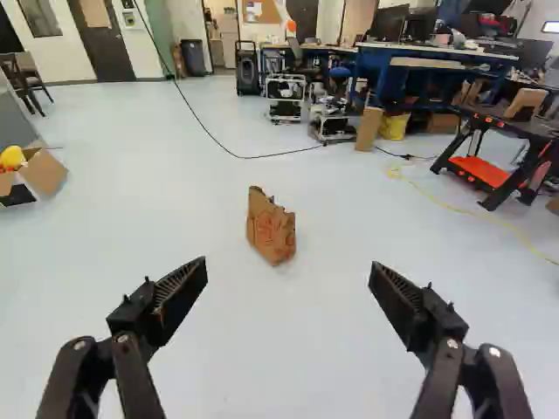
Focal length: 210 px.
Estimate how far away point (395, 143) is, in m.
2.60
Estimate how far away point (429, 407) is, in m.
0.08
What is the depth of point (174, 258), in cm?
120.6
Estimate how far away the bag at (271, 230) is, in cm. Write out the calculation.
Real size: about 37.7 cm
Endpoints: (271, 197), (271, 264)
Size in the image = 264 - 197 = 67 px
Depth = focal length * real size / size in the image = 210 * 37.7 / 67 = 118.2 cm
